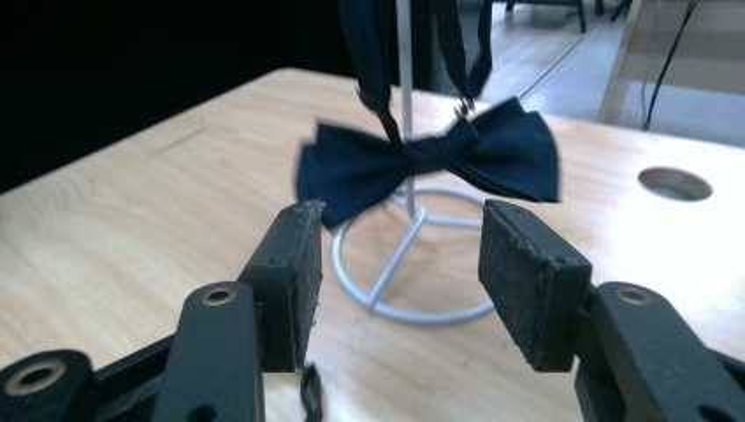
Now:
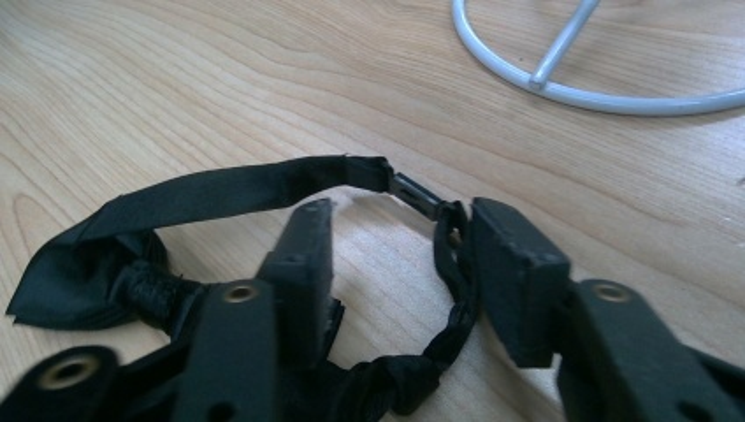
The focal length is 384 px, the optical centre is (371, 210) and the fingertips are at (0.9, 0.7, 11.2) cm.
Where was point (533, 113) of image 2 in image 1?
[368, 322]
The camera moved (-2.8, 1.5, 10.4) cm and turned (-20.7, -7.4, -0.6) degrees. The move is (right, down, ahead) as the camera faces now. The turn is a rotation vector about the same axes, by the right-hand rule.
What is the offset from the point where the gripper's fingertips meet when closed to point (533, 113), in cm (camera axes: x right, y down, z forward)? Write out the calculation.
In image 1: (368, 322)
Lens distortion: small
Without the rotation = (368, 322) rotated by (20.7, 7.4, 0.6) degrees = (417, 181)
Disparity in x = 417 - 533 = -116 px
Pixels from centre = 417 - 371 = 46 px
Depth = (focal length * move right - pixels from centre * move ahead) / disparity = (384 * (-2.8) - 46 * 10.4) / (-116) = (-1075.2 - 478.4) / (-116) = -1553.6 / (-116) = 13.4 cm
Right of the camera = (x - centre x) * depth / focal length = (533 - 371) * 13.4 / 384 = 5.7 cm
Down from the camera = (y - centre y) * depth / focal length = (113 - 210) * 13.4 / 384 = -3.4 cm
Offset = (right, down, depth) - fingertips = (5.7, -3.4, 13.4) - (0.9, 0.7, 11.2) = (4.8, -4.1, 2.2) cm
Between the fingers? no
